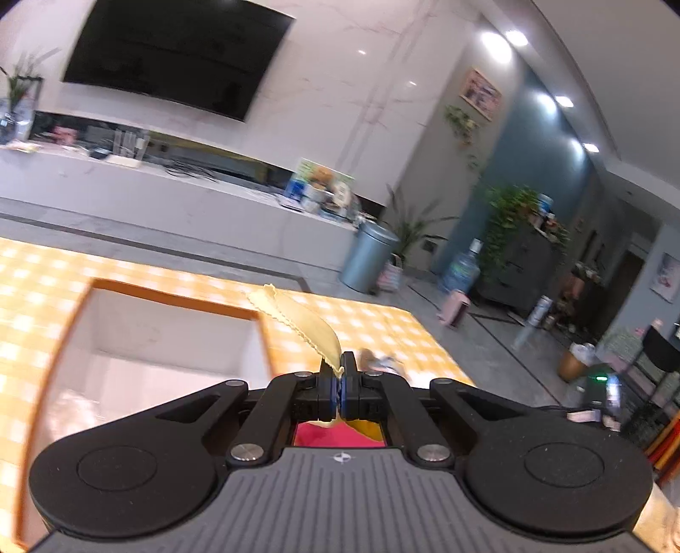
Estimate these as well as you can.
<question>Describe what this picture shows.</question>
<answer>A black gripper holds a pale yellow, floppy item above a table with a yellow checkered cloth and an open white box with brown edges, in a living room with a wall-mounted TV, plants and a grey tiled floor.</answer>
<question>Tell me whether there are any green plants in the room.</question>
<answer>Yes, there are green plants in the room.</answer>
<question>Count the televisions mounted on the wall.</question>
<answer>One television.</answer>
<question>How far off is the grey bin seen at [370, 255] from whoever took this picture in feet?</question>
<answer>Around 6.6 feet.</answer>
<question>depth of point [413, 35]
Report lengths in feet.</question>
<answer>Around 5.7 feet.</answer>
